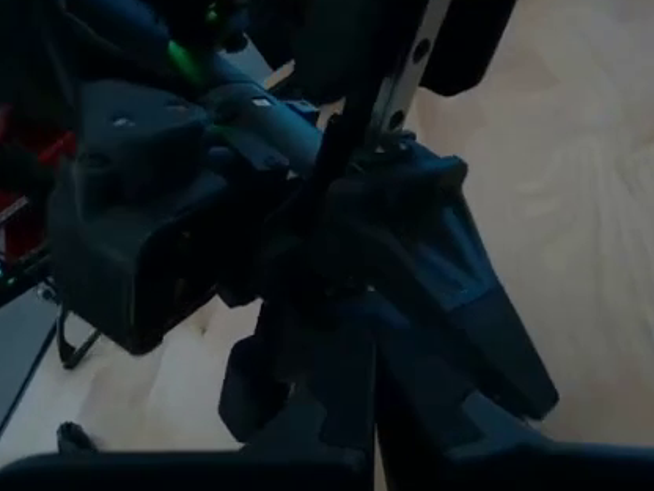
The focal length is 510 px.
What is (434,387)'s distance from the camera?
7.5 centimetres

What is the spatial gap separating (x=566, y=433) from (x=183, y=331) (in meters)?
0.275

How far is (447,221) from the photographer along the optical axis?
166 millimetres

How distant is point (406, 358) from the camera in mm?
87

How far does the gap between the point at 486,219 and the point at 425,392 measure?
211 mm

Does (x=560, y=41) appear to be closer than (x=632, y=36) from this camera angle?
No

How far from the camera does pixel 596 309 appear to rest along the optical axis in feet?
0.660

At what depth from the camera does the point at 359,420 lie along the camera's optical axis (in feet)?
0.214

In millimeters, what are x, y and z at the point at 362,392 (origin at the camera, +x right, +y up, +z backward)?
(5, -21, -73)

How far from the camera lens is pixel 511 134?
30.4cm

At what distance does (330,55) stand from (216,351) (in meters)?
0.240

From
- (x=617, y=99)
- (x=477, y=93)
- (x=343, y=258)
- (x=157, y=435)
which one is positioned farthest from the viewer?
(x=477, y=93)

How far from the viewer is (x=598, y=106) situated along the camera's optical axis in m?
0.277

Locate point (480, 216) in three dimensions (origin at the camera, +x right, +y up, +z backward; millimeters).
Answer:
(81, 15, -274)

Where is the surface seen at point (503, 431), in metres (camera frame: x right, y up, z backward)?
(0.022, -0.023, -0.062)

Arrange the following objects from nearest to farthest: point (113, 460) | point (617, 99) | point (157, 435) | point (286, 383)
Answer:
point (113, 460), point (286, 383), point (617, 99), point (157, 435)

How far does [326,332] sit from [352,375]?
0.306ft

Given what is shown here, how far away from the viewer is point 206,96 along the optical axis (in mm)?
193

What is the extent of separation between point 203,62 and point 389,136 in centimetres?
8.6

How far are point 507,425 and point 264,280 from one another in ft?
0.391

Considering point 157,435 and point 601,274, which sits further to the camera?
point 157,435

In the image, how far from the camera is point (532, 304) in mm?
219

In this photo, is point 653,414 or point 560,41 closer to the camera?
point 653,414
